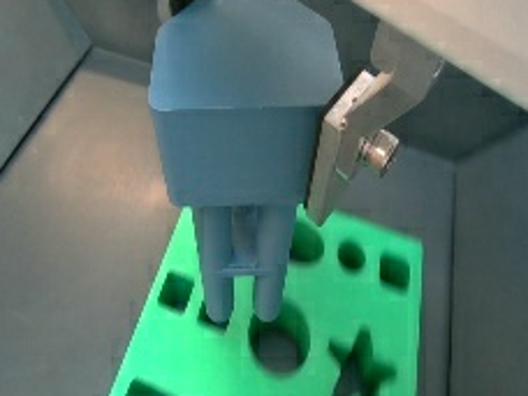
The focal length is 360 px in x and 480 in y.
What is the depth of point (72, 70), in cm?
54.8
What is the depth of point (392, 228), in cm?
41.1
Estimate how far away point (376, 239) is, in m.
0.35
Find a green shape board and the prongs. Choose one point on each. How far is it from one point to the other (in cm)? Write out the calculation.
Green shape board: pixel (186, 387), depth ~ 29.0 cm
Prongs: pixel (242, 260), depth ~ 19.9 cm
Difference across the image ~ 9.7 cm
Depth difference = 29.0 - 19.9 = 9.1 cm
Straight-line distance = sqrt(difference across the image**2 + depth difference**2) = sqrt(9.7**2 + 9.1**2) = 13.3 cm
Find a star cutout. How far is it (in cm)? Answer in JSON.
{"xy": [364, 371], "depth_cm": 32.1}
